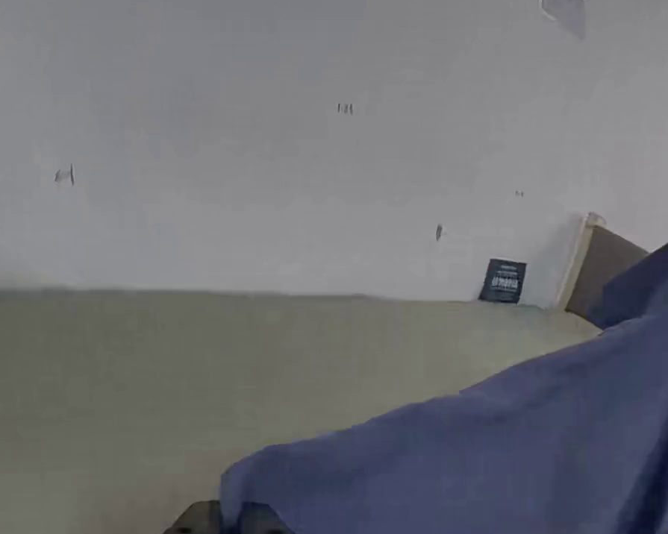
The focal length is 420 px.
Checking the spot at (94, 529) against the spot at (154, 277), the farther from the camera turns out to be the spot at (154, 277).
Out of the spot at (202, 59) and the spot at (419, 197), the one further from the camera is the spot at (419, 197).
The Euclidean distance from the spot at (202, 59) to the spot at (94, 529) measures 90.5 cm.
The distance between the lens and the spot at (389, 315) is 105.4 cm.
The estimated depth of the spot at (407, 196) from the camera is 112.9 cm.
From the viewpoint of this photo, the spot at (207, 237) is 98.9 cm away.
